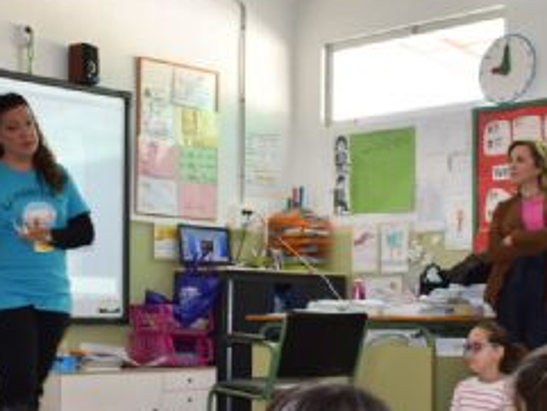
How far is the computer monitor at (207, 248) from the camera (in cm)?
639.5
